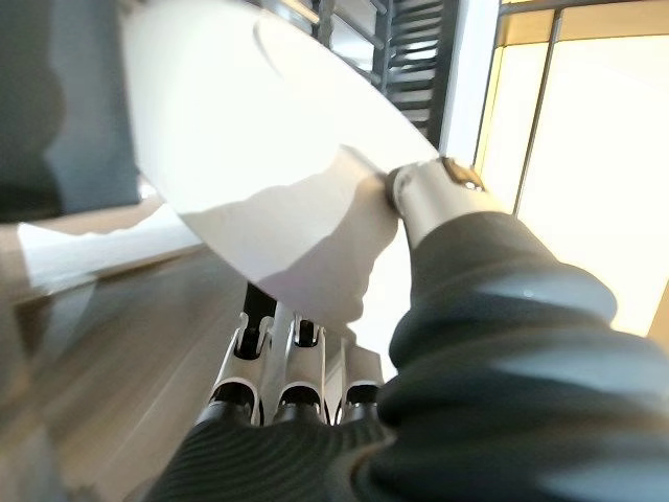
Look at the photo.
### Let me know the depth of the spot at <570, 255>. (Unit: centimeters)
I'd say 43.0 centimeters.

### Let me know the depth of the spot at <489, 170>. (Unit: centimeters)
I'd say 44.8 centimeters.

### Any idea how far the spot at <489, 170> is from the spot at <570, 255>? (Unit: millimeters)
That's roughly 154 millimeters.

